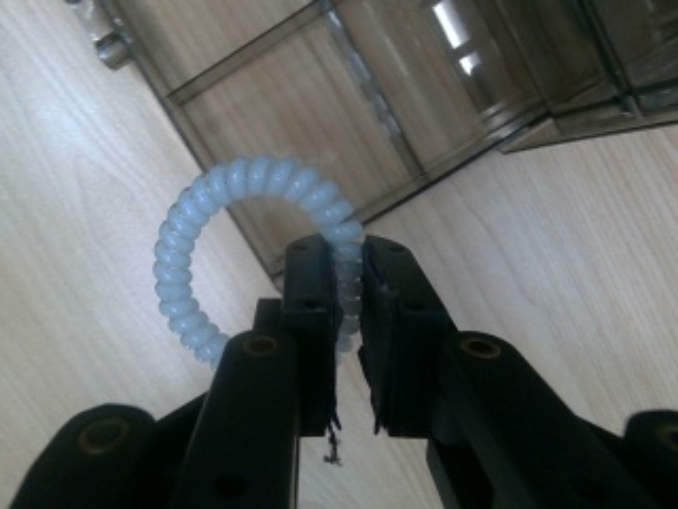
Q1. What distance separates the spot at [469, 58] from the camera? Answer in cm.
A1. 18.5 centimetres.

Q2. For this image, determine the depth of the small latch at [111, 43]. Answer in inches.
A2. 5.9 inches.

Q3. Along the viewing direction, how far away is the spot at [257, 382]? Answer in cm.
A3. 6.4 centimetres.

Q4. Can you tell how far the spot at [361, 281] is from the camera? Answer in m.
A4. 0.109 metres.

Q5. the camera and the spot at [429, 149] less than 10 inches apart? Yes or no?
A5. Yes.

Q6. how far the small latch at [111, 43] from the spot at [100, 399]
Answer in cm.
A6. 14.0 centimetres.

